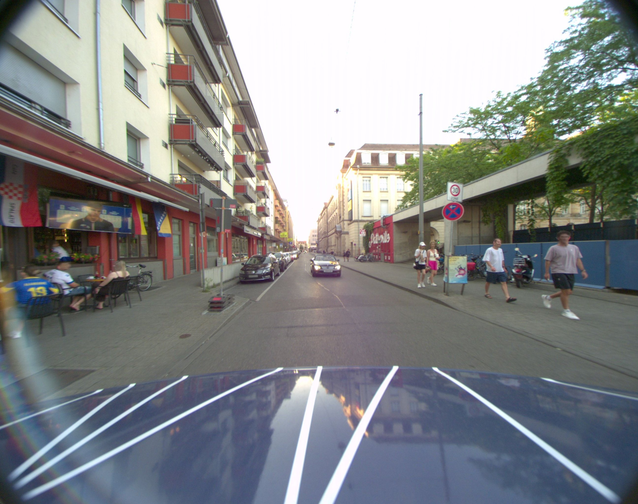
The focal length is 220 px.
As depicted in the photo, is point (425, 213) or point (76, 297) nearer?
point (76, 297)

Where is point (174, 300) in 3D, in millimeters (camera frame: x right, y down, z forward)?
(-4855, 1536, 7445)

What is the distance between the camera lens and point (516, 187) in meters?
9.73

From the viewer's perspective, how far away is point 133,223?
801cm

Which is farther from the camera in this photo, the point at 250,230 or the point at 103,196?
the point at 250,230

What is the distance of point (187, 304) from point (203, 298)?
2.63 feet

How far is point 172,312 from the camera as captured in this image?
6164 mm

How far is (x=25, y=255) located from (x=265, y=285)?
7816 mm

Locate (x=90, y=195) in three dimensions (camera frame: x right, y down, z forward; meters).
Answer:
(-6.97, -1.79, 6.79)

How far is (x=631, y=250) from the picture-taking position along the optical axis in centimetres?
626

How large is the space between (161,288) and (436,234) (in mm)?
47296

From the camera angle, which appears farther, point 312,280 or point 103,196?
point 312,280

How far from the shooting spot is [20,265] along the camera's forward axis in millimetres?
5318

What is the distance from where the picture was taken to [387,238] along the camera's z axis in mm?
24720

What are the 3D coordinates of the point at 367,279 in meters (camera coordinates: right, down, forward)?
(2.75, 1.47, 12.98)

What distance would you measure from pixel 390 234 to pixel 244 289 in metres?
17.6

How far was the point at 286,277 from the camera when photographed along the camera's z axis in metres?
14.9

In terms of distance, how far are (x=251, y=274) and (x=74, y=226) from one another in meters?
6.37

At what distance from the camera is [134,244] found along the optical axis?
31.2 feet

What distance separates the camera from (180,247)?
1191cm

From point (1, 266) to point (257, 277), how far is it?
7.45 metres

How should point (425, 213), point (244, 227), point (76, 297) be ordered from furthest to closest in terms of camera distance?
point (244, 227) > point (425, 213) > point (76, 297)

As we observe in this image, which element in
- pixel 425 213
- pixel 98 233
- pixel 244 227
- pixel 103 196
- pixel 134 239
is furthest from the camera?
pixel 244 227
